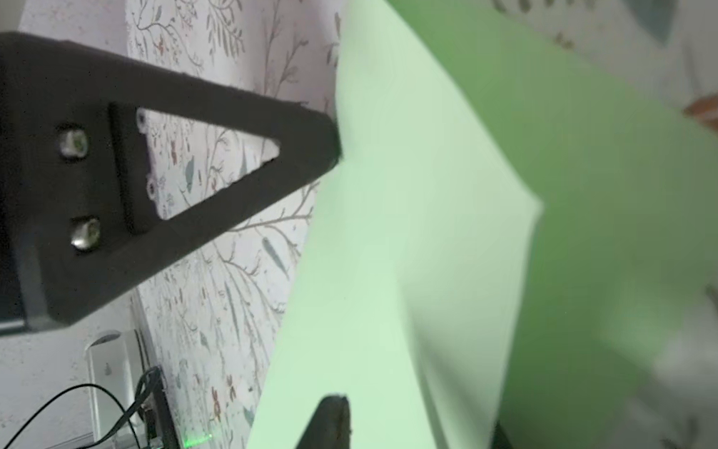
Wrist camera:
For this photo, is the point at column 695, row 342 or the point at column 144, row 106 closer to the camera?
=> Going with the point at column 695, row 342.
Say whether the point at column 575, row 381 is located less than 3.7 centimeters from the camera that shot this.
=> Nope
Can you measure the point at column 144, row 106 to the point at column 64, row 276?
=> About 4.1 centimeters apart.
